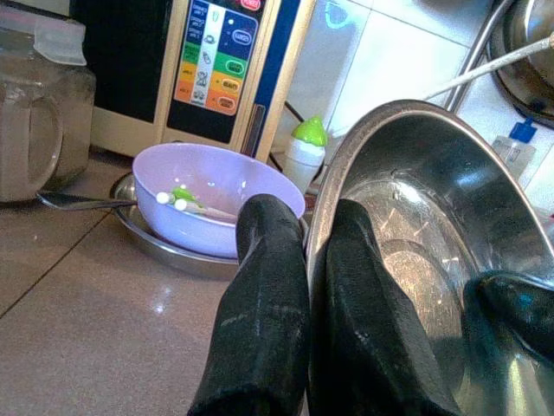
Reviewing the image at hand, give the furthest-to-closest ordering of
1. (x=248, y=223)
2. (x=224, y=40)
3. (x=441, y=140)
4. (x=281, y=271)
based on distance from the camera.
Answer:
(x=224, y=40) → (x=441, y=140) → (x=248, y=223) → (x=281, y=271)

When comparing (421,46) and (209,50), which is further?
(421,46)

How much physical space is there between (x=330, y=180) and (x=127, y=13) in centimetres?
34.7

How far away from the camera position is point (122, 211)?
10.53 inches

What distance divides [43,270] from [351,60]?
1.567 ft

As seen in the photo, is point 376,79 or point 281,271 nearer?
point 281,271

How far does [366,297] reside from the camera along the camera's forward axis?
6.2 centimetres

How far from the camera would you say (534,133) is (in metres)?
0.545

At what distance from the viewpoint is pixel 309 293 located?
2.76 inches

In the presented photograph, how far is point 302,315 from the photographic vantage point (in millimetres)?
60

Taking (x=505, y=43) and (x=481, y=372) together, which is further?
(x=505, y=43)

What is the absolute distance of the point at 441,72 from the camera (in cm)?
54.1

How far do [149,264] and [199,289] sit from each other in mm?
45

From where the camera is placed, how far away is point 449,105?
0.540 meters

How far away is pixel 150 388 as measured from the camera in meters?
0.180

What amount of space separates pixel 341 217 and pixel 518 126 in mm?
602

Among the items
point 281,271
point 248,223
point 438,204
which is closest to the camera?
point 281,271

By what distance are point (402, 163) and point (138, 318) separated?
0.182 m

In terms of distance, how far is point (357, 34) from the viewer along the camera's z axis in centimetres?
51.4

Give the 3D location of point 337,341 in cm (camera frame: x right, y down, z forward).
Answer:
(1.0, 2.3, 6.0)

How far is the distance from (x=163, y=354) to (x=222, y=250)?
3.07 inches

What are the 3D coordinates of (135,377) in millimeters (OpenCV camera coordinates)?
(-76, 90, 184)

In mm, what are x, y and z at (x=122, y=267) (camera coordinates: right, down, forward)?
(-116, 45, 256)
